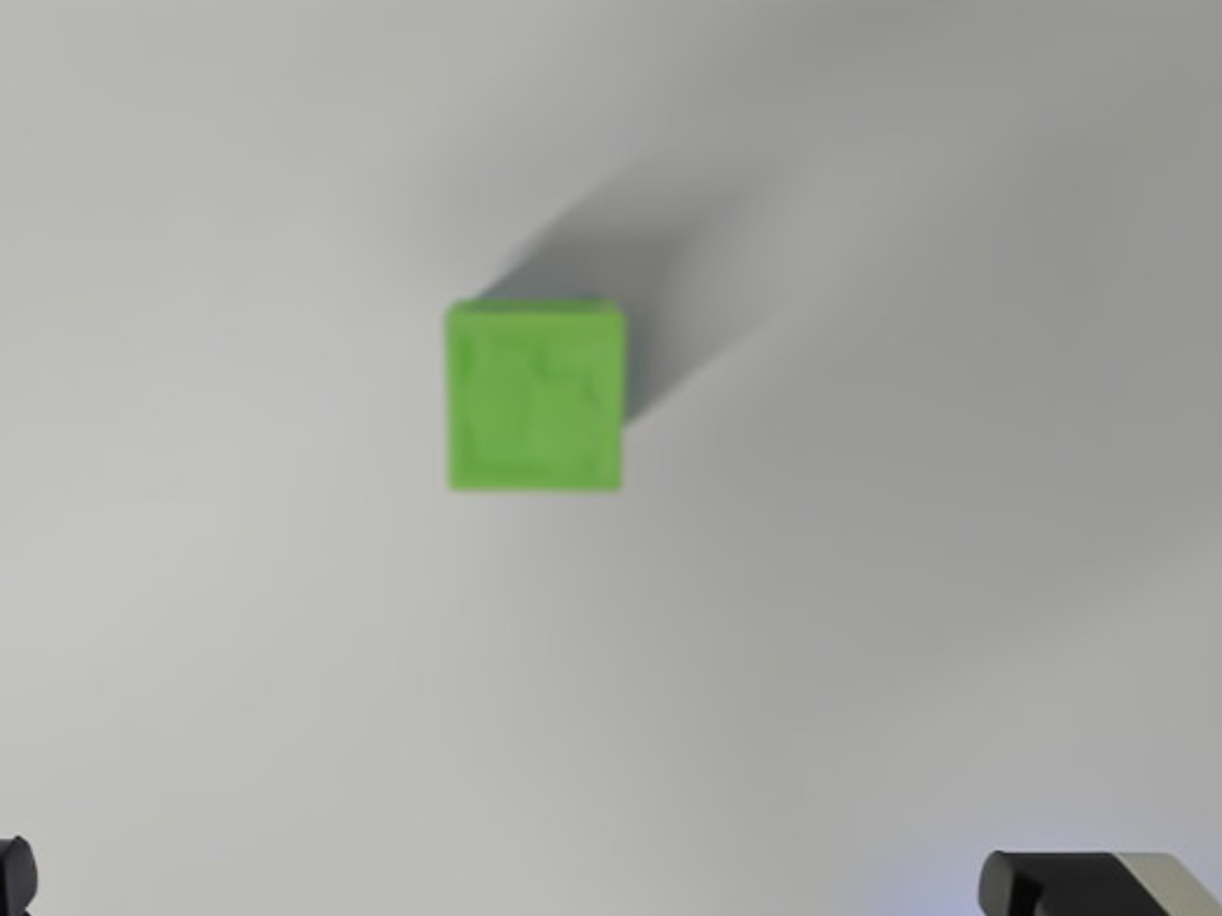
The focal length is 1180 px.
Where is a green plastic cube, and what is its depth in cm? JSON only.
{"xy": [531, 368], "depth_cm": 35.3}
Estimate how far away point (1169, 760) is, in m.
0.503
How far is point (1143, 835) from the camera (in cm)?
51.3
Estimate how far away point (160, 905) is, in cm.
52.7
